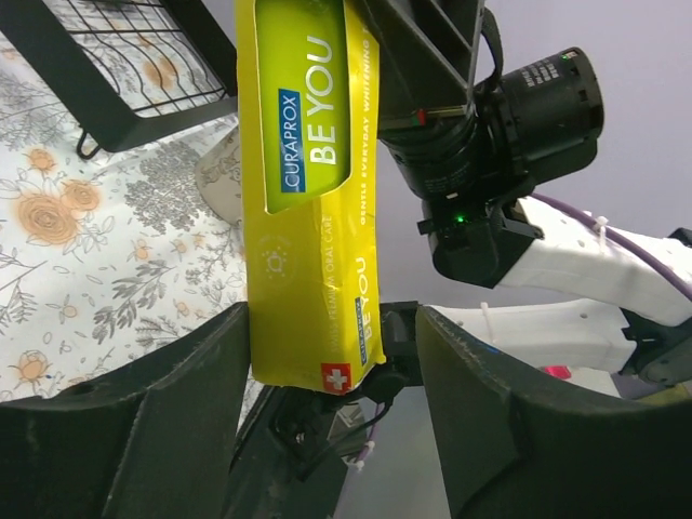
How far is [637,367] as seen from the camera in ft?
1.29

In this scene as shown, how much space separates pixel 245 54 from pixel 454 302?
0.67 m

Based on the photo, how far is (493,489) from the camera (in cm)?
7.5

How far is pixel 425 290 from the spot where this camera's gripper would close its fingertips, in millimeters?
612

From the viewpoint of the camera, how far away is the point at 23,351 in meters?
0.27

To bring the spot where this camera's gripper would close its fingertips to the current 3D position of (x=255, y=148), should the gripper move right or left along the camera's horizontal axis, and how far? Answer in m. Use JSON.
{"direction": "left", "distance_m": 0.023}

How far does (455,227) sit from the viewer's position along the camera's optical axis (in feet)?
0.93

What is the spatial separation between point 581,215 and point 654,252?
71 mm

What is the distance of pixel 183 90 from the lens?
55.2 cm

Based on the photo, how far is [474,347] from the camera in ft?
0.34

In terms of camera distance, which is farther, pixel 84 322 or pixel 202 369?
pixel 84 322

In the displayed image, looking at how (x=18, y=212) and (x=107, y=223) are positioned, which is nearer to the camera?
(x=18, y=212)

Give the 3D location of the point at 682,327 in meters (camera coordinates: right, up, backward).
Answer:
(0.296, -0.054, -0.359)

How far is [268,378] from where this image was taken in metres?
0.14

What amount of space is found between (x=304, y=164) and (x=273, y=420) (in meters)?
0.34

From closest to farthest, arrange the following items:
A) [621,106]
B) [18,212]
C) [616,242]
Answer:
[18,212] < [616,242] < [621,106]

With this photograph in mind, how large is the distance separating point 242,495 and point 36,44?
40.0cm

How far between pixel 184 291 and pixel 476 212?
27.3cm

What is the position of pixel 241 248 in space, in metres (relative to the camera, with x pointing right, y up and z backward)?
(-0.113, 0.018, -0.502)

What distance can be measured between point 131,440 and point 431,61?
0.14 m

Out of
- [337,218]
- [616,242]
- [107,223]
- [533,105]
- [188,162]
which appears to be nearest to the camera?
[337,218]

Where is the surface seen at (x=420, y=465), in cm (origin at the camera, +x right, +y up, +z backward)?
(11.5, -28.0, -58.5)

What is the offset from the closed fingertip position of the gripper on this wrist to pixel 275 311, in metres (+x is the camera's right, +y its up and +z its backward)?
(-0.018, 0.003, 0.019)

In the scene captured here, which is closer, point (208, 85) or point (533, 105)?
point (533, 105)

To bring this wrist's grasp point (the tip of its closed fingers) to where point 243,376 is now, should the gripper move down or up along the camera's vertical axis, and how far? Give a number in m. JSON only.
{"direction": "down", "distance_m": 0.018}

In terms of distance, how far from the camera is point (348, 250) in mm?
128

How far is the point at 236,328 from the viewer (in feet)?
0.41
